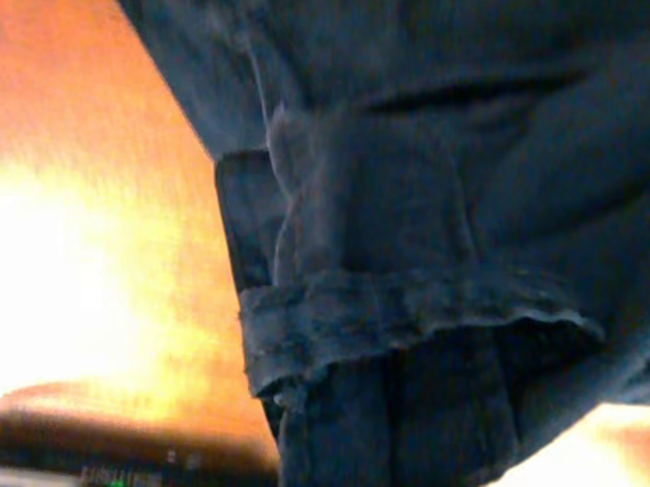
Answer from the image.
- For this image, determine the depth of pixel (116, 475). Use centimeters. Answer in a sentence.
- Measured from the camera, pixel (116, 475) is 27.6 centimetres away.
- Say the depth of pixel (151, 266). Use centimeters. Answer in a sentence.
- Pixel (151, 266) sits 27.3 centimetres from the camera.
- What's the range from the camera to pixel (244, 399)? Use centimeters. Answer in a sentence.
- In this image, the depth of pixel (244, 399) is roughly 29.3 centimetres.
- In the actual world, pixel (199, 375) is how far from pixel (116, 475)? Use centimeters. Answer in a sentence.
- The straight-line distance between pixel (199, 375) and pixel (116, 475) is 7.1 centimetres.
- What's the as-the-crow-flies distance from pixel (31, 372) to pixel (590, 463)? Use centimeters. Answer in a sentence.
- Pixel (590, 463) lies at a distance from pixel (31, 372) of about 37.6 centimetres.
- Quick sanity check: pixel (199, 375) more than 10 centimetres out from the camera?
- yes
